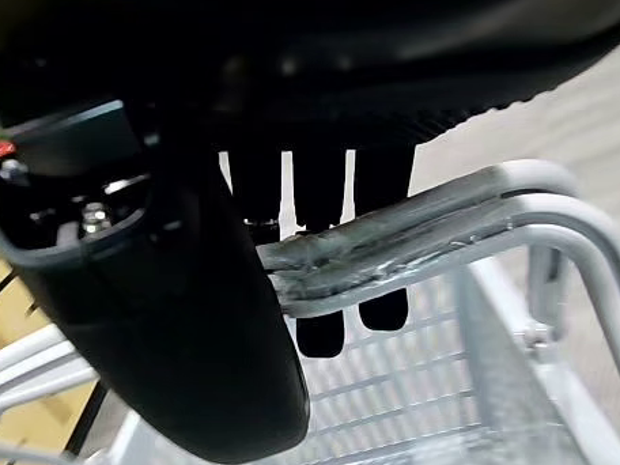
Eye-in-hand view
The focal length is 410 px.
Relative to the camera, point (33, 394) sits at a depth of 12 centimeters.
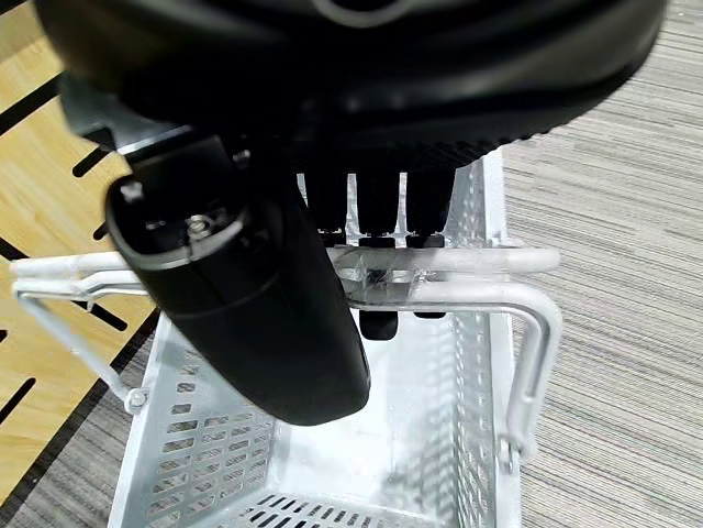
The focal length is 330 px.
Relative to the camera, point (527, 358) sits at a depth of 12 centimeters.
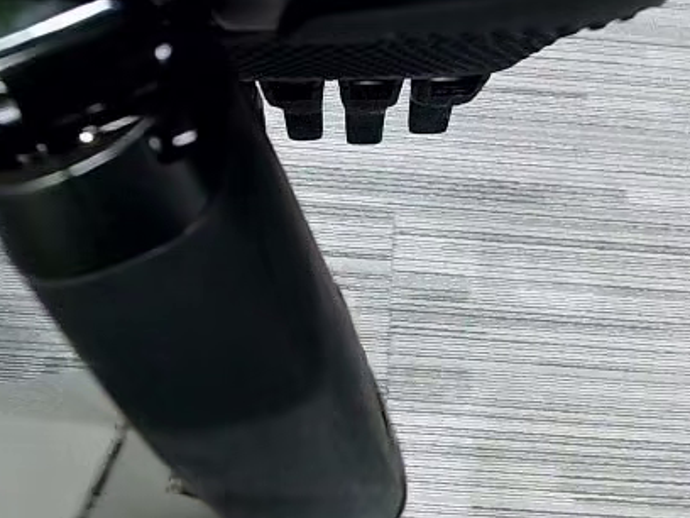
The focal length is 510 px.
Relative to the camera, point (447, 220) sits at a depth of 64 centimeters.
